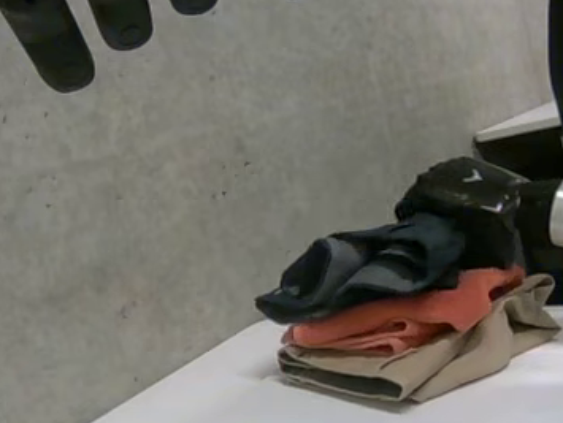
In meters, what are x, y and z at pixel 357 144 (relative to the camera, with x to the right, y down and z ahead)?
(0.155, -0.134, 1.262)

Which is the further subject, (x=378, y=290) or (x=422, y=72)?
(x=422, y=72)

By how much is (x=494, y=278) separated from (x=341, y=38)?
31.99 inches

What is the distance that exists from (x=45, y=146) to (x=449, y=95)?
114.7 centimetres

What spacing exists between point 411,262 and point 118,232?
41.2 cm

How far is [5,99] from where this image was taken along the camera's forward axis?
0.722m

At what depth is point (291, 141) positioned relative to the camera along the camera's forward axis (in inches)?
43.41

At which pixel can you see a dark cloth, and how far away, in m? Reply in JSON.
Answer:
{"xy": [367, 274], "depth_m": 0.578}

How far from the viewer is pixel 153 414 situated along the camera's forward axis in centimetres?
71.7

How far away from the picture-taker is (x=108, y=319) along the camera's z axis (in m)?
0.787

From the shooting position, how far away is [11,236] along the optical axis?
0.708 meters

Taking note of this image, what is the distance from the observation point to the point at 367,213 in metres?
1.262

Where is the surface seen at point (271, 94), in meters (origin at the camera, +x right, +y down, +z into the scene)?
(-0.015, -0.200, 1.075)

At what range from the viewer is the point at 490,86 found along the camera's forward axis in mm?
1850

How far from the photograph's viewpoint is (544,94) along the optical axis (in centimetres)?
226.3

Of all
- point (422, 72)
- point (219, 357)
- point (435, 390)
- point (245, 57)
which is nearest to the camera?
point (435, 390)

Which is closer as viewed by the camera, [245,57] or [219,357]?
[219,357]

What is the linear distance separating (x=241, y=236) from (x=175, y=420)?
36.5cm
